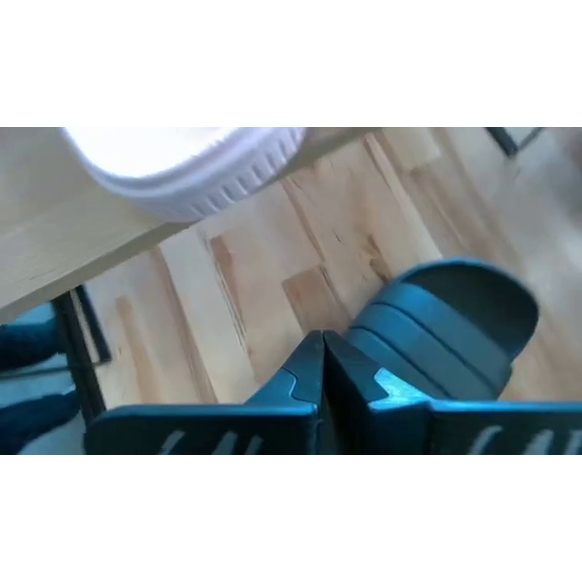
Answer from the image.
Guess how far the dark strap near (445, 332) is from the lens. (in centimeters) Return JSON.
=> {"estimate_cm": 18.1}
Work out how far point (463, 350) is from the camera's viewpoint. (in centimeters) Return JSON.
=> {"estimate_cm": 17.7}
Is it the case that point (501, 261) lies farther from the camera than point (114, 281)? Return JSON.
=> {"estimate": false}
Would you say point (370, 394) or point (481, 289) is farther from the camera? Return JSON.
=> {"estimate": "point (481, 289)"}
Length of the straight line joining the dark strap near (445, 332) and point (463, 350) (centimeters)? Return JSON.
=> {"estimate_cm": 1.5}
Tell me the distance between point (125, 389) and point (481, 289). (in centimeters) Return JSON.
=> {"estimate_cm": 30.4}
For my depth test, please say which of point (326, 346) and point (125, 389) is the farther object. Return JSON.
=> {"estimate": "point (125, 389)"}
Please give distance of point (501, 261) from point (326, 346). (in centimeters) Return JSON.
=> {"estimate_cm": 22.3}
